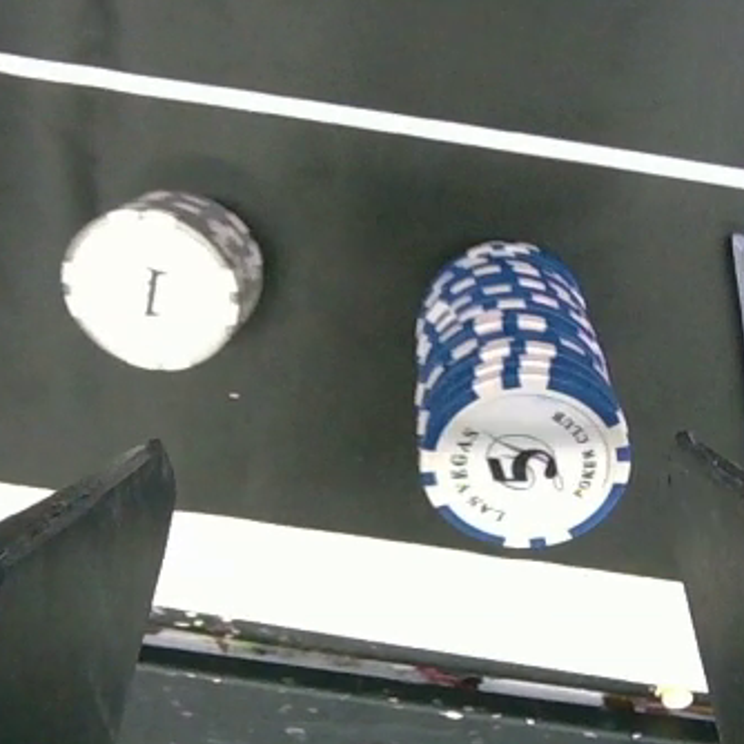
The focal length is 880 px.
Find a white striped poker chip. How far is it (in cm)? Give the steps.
Position in the image: (524, 468)
Edges: (422, 467), (629, 467)
Span in pixels = 629 - 422 = 207 px
True span: about 3.9 cm
Depth = focal length * true span / span in pixels = 880 * 3.9 / 207 = 16.6 cm
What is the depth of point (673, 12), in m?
0.19
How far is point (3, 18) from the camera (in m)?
0.20
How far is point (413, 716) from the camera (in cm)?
29.8
